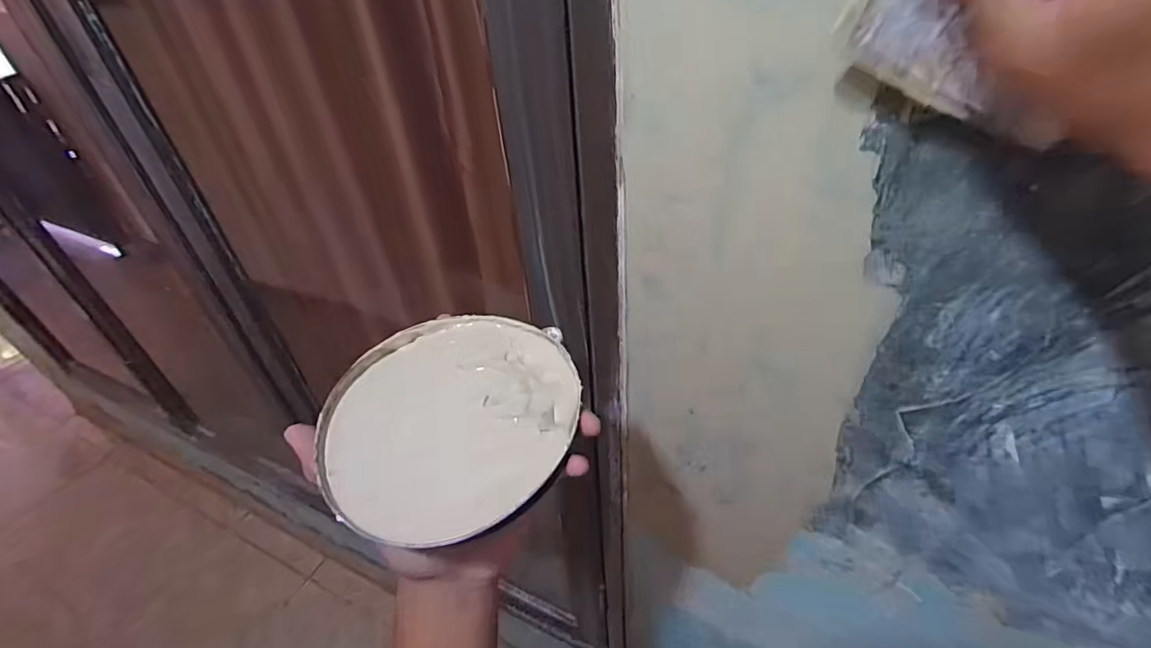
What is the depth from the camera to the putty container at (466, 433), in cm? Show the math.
Edges: (316, 431), (577, 431)
Actual size parallel to the image plane ≈ 15.5 cm
Size in the image = 577 − 316 = 261 px
Focal length ≈ 520 px
Depth = focal length × actual size / size in the image = 520 × 15.5 / 261 = 30.9 cm
